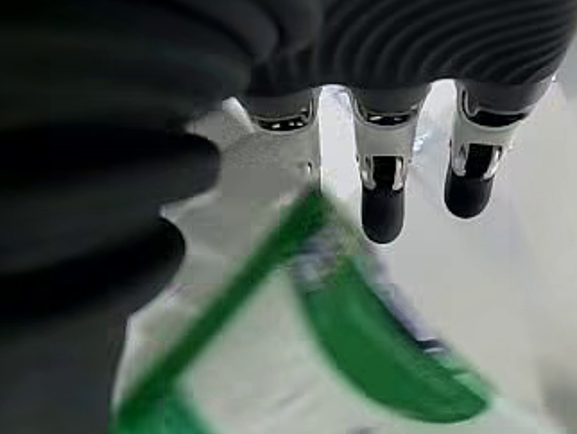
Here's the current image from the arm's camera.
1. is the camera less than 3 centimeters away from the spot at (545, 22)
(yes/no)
No
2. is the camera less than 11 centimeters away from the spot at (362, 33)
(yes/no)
Yes
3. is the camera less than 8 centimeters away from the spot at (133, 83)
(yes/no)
Yes
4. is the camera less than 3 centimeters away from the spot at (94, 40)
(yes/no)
No
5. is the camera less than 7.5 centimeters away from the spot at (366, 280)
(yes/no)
No
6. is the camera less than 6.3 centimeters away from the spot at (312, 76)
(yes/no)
No
